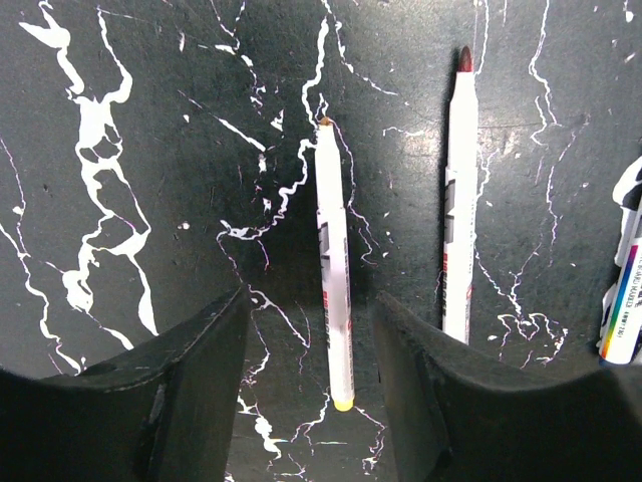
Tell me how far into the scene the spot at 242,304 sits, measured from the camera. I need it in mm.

approximately 139 millimetres

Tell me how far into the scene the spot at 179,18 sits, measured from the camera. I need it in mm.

approximately 112 millimetres

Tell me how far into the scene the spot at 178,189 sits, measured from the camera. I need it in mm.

approximately 138 millimetres

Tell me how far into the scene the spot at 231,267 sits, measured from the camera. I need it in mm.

approximately 154 millimetres

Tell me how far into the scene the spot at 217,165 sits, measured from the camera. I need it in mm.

approximately 134 millimetres

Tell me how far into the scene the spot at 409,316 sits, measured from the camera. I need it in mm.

approximately 117 millimetres

